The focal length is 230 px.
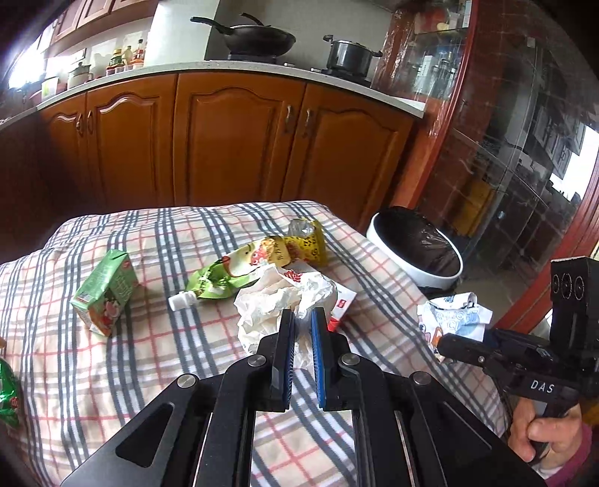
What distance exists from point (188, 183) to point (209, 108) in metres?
0.31

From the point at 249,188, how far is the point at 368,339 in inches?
30.99

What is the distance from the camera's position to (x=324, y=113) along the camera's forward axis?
71.4 cm

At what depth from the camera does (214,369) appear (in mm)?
185

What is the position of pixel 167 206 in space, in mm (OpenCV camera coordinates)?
(-585, -217, 857)

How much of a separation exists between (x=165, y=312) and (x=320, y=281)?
0.18 metres

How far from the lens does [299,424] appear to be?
0.532 feet

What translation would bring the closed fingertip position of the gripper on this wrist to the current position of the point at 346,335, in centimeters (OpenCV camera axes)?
(4.8, 5.1, 11.3)

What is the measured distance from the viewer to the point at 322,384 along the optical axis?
7.1cm

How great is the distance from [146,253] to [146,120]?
0.71m

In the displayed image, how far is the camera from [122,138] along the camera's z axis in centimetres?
61.0

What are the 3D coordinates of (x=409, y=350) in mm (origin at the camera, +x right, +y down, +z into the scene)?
(123, 109, 236)

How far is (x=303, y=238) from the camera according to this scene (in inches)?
11.55

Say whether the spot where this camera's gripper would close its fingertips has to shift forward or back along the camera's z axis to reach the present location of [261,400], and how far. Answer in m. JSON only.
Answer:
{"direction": "back", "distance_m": 0.064}

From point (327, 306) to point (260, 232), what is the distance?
239 mm

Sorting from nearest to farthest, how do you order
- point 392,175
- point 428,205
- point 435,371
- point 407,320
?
point 435,371, point 407,320, point 428,205, point 392,175

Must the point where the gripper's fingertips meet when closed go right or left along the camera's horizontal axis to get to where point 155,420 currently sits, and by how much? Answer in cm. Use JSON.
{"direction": "left", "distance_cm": 4.5}

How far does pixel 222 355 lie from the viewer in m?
0.20

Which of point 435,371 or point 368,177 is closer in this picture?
point 435,371

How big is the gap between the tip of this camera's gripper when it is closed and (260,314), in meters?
0.03

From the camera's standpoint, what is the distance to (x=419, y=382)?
0.06 meters

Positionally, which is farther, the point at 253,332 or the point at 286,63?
the point at 286,63

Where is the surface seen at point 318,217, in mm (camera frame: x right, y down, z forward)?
(26, -71, 421)

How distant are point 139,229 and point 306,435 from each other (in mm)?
350

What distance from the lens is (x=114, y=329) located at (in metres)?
0.18

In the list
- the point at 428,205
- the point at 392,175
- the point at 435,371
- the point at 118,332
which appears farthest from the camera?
the point at 392,175

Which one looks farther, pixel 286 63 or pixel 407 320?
pixel 286 63
